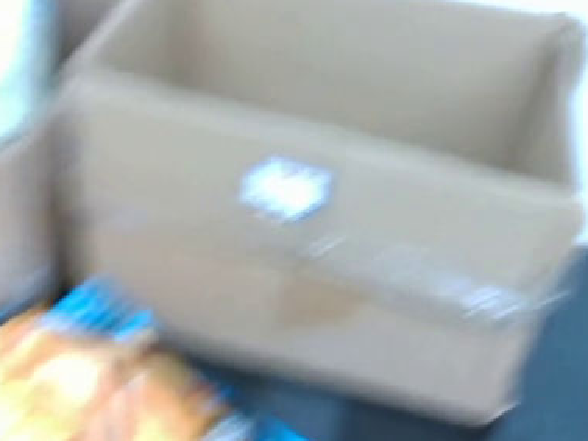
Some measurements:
> Need the farther of the spot at <387, 170> and the spot at <512, 384> from the camera.
Options: the spot at <512, 384> | the spot at <387, 170>
the spot at <512, 384>
> Need depth of the blue bag @ <99, 433> from the camera.
Options: 51.4 cm | 80.4 cm
51.4 cm
> what is distance between the spot at <512, 384> and the blue bag @ <99, 433>
Options: 26.8 cm | 12.4 cm | 57.8 cm
26.8 cm
> Give me the depth of the spot at <162, 88>.
Options: 65.5 cm | 126.4 cm
65.5 cm
> Tell me the distance from the viewpoint to the spot at <63, 30>.
Options: 36.9 cm | 69.9 cm
69.9 cm
